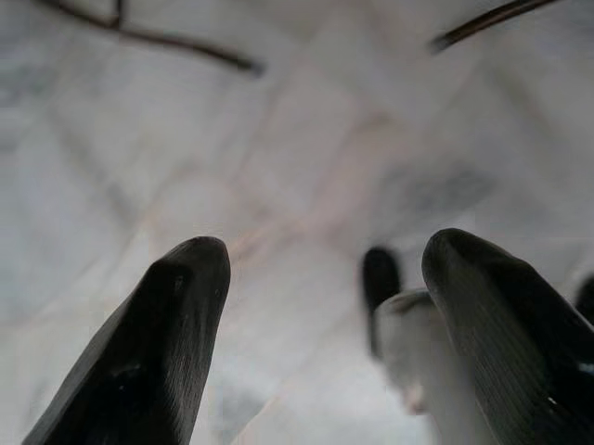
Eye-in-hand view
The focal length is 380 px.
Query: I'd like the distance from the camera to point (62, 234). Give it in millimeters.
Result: about 786 mm
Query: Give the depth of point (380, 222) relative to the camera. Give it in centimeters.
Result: about 63.8 cm
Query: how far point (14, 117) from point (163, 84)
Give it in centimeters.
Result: about 34.5 cm
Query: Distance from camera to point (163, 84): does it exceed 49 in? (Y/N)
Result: N
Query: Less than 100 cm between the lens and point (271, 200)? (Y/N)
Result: Y
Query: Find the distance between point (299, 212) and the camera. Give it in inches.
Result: about 26.1 in
